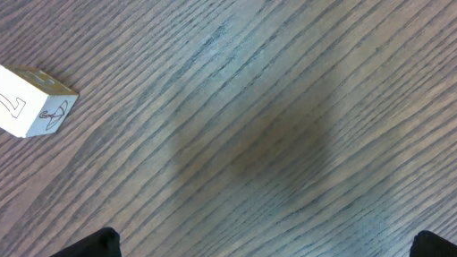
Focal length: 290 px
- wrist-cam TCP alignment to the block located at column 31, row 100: Left 0.134 m, then up 0.024 m.
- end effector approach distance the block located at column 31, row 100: 0.081 m.
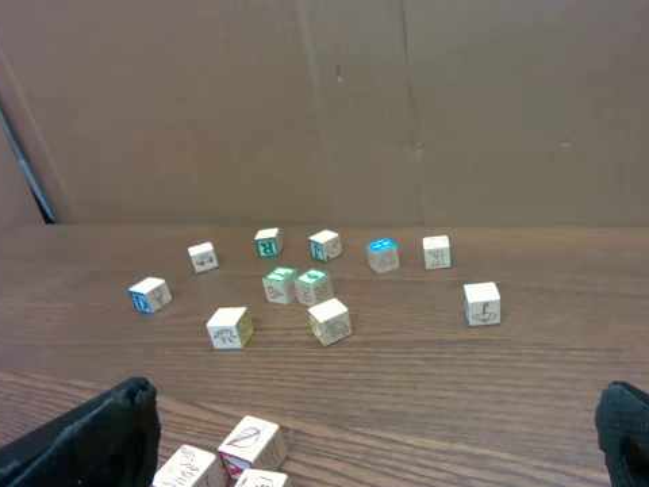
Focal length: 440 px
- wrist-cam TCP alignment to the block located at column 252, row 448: Left 0.090 m, then down 0.171 m.
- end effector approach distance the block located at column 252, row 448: 0.132 m.
